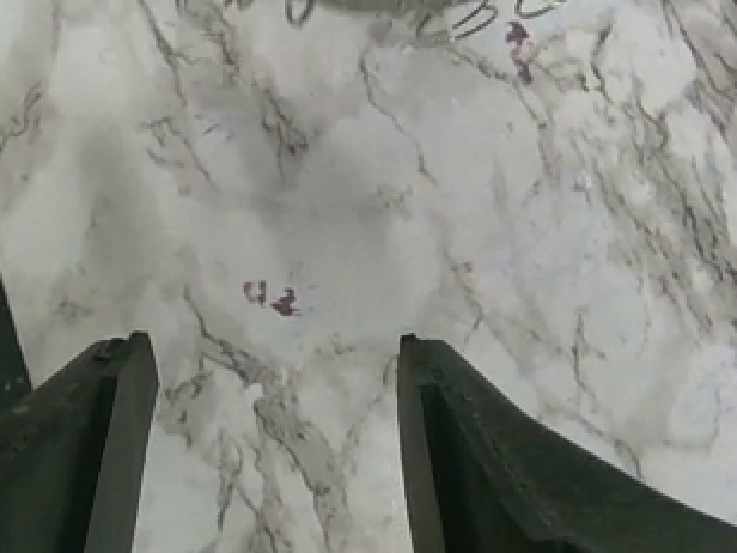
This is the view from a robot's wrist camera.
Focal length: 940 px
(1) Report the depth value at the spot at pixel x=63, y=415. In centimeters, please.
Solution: around 10.5 cm
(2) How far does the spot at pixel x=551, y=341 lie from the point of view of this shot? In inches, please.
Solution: around 13.9 in
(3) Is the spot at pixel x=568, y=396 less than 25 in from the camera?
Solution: yes
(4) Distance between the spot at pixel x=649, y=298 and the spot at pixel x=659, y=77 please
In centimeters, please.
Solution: around 8.6 cm
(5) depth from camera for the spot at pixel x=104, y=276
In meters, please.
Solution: around 0.327 m
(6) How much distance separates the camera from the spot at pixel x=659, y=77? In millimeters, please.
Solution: around 368 mm
